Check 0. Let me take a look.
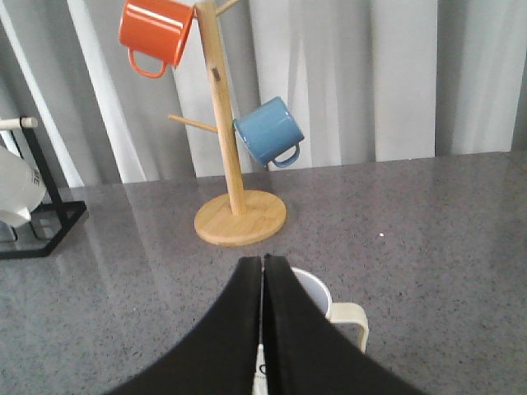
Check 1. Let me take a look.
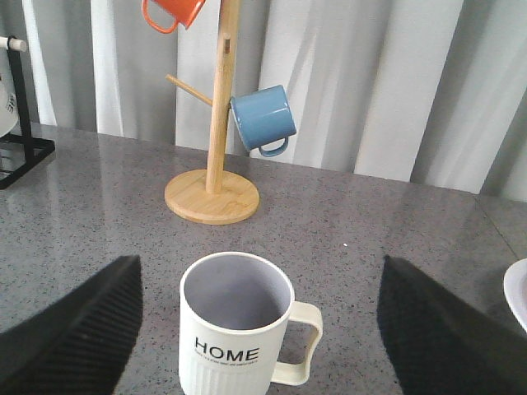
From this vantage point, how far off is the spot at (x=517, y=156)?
The depth is 27.2 inches.
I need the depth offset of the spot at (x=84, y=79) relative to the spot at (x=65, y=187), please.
5.8 inches behind.
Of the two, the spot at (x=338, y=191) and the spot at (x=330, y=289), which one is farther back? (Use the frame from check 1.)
The spot at (x=338, y=191), by depth.
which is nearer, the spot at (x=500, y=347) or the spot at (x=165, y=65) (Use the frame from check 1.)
It looks like the spot at (x=500, y=347) is nearer.
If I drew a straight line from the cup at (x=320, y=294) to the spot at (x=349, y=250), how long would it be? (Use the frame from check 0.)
Straight line: 7.7 inches.
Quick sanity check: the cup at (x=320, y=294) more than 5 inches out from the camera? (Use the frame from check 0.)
yes
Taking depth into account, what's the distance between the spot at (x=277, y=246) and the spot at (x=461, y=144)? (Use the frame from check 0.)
Roughly 15.1 inches in a straight line.
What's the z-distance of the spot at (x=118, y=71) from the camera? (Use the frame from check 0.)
Looks like 25.1 inches.
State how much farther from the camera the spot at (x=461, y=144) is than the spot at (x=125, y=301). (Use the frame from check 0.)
Estimated 8.7 inches.
